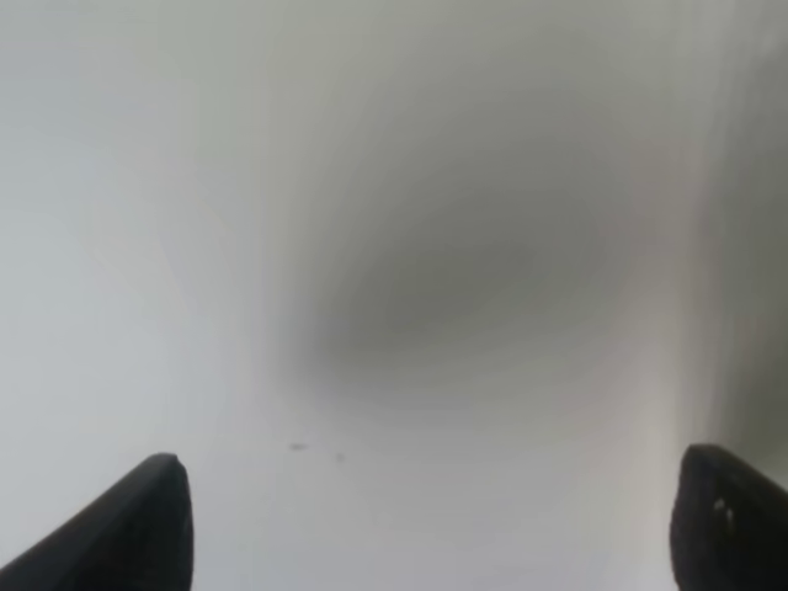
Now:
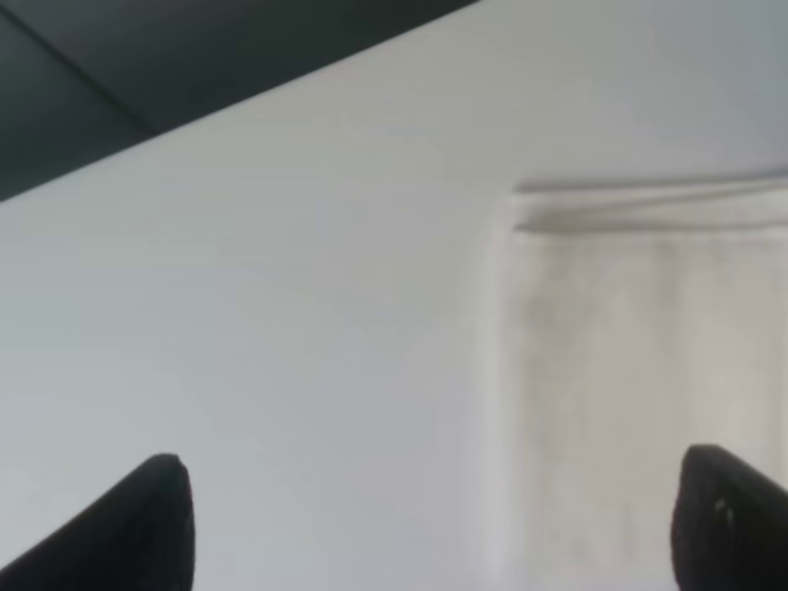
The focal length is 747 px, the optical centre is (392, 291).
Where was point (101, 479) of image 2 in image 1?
out of view
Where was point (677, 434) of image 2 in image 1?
out of view
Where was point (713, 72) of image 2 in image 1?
out of view
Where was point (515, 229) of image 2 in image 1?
out of view
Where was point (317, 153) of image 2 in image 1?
out of view
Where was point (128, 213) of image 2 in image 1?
out of view
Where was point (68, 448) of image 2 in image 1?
out of view
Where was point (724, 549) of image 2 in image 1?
on the gripper
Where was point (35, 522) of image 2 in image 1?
out of view
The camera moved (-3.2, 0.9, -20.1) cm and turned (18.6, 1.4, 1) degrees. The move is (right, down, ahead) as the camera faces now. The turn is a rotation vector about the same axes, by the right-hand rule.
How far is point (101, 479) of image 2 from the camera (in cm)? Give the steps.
Same point in image 1: out of view, so can't triangulate
Depth by eye ≈ 34.4 cm
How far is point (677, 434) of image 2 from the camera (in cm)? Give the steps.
Same point in image 1: out of view, so can't triangulate
Depth by eye ≈ 33.2 cm
